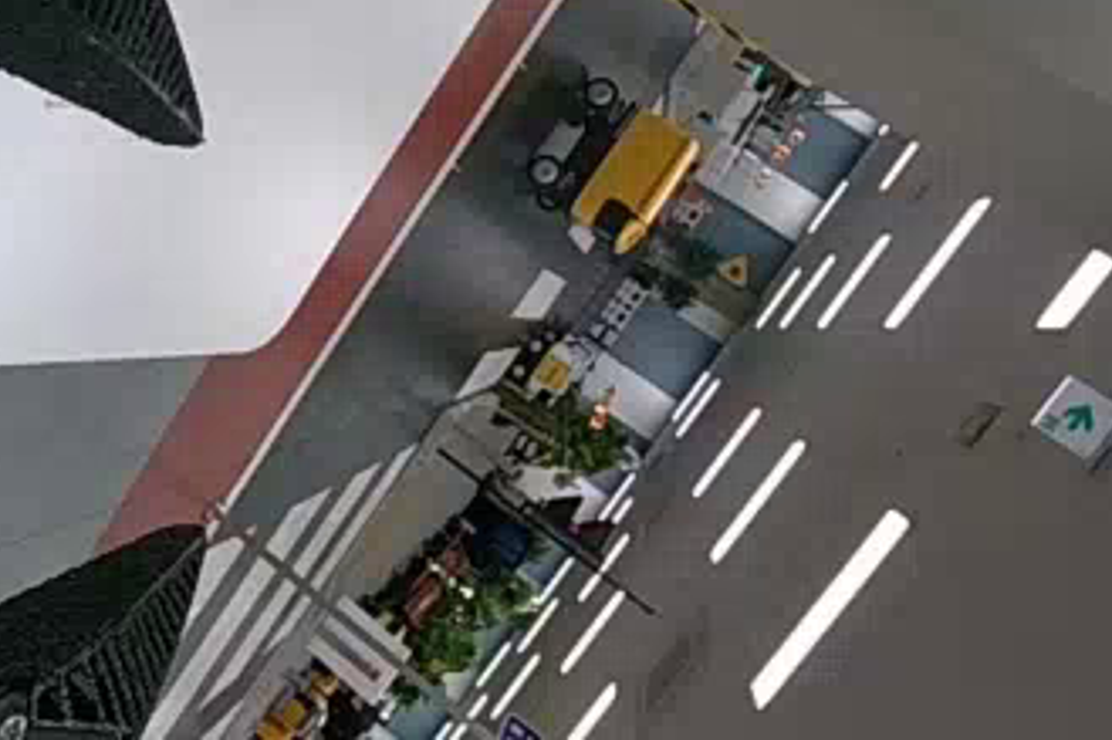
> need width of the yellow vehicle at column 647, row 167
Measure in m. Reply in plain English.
That'd be about 0.41 m.
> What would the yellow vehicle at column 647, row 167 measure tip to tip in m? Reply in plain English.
close to 0.70 m
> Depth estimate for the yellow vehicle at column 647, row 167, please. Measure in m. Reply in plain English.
It's about 4.05 m away.
